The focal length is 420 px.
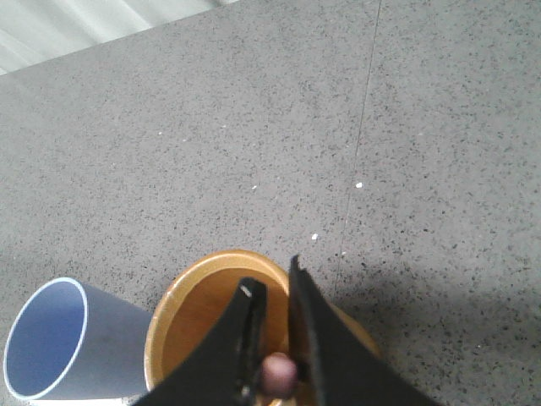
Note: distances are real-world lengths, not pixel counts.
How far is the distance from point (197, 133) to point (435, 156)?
0.259 metres

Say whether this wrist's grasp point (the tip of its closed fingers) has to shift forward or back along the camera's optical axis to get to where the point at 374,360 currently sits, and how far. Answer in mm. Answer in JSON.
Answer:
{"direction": "back", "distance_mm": 43}

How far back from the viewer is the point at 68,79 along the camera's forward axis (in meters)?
0.692

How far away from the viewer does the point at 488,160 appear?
11.74 inches

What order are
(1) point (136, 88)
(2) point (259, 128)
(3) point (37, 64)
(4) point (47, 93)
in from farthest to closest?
(3) point (37, 64), (4) point (47, 93), (1) point (136, 88), (2) point (259, 128)

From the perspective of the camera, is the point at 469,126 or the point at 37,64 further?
the point at 37,64

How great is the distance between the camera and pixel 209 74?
1.673 feet

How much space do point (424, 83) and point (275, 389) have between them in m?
0.327

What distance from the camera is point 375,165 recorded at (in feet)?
1.116

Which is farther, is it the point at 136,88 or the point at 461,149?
the point at 136,88

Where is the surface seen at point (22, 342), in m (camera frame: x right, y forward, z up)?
(-0.173, 0.296, -0.106)

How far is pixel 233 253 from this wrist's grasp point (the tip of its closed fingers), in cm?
8.9

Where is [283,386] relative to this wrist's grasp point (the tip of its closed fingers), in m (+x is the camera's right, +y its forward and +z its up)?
(0.000, -0.032, -0.007)

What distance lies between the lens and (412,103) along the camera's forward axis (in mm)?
351

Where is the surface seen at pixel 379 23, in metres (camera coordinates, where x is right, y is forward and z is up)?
(0.109, 0.411, 0.166)

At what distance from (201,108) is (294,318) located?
0.417 meters

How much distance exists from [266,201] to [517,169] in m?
0.195

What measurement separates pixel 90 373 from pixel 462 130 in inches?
12.22

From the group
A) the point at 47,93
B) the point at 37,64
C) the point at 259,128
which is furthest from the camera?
the point at 37,64

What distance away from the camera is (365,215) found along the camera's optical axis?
1.064 feet

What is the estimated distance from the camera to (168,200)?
1.446ft

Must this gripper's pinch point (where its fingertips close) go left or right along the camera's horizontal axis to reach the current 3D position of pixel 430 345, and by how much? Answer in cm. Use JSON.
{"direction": "right", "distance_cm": 9.9}

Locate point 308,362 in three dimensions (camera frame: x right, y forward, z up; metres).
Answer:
(0.007, 0.076, -0.031)

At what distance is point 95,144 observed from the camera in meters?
0.560

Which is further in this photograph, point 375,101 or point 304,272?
point 375,101

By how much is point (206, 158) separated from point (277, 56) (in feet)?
0.456

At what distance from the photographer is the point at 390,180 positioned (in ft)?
1.076
